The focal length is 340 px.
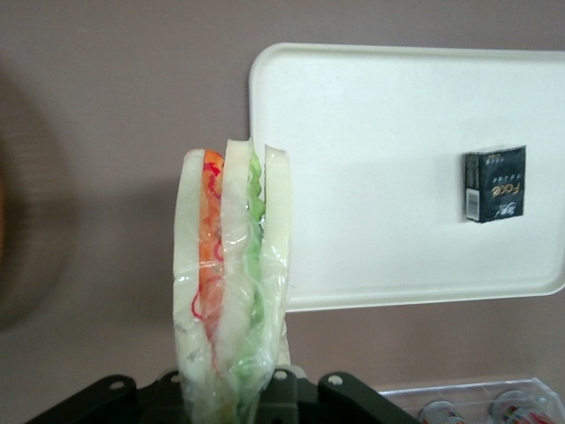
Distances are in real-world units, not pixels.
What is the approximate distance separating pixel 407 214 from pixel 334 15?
20.9cm

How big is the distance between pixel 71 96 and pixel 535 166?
474 mm

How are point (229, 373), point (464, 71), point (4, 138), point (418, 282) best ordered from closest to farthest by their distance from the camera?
1. point (229, 373)
2. point (4, 138)
3. point (464, 71)
4. point (418, 282)

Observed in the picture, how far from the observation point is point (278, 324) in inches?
4.83

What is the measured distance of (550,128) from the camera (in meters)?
0.365

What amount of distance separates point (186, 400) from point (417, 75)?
34.2 cm

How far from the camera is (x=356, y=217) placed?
0.361m

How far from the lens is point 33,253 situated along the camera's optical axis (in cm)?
33.0

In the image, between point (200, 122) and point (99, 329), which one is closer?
point (200, 122)

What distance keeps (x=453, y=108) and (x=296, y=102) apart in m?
0.162

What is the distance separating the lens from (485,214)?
352 millimetres

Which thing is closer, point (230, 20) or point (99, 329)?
point (230, 20)

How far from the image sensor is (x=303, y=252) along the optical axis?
362mm

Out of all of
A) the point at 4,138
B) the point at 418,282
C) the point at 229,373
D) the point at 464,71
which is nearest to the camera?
the point at 229,373

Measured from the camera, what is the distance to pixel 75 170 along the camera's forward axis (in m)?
0.318

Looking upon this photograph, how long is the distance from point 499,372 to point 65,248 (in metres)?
0.524

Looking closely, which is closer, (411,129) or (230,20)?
(230,20)

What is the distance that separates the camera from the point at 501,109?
1.160 ft

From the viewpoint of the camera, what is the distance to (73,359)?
0.360m

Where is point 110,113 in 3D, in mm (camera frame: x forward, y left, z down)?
(312, 159, -94)

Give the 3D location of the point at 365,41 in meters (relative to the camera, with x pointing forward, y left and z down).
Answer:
(0.324, -0.077, -0.167)

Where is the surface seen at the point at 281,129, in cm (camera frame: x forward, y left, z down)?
(33.1, 0.4, -8.4)

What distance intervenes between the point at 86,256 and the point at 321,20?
1.050 feet
